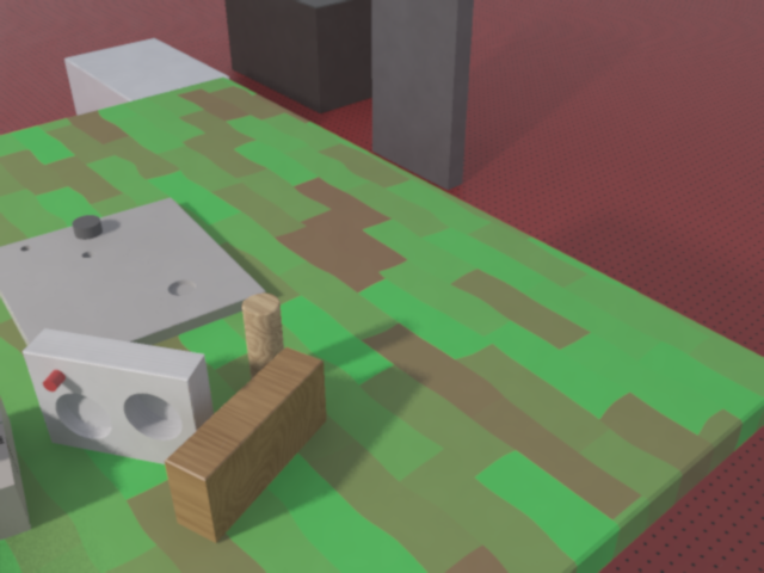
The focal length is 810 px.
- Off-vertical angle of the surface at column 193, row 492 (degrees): 0
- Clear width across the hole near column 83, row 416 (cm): 3
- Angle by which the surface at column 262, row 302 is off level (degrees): 0
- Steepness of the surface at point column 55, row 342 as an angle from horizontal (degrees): 0
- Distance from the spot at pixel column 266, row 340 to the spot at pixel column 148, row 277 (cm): 16
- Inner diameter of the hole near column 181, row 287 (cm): 2
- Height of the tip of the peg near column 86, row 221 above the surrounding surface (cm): 1
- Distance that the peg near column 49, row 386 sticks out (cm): 1
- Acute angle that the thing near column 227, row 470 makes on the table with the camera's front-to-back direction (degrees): 30
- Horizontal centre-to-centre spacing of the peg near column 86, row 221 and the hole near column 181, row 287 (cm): 12
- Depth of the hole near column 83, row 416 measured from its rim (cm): 1
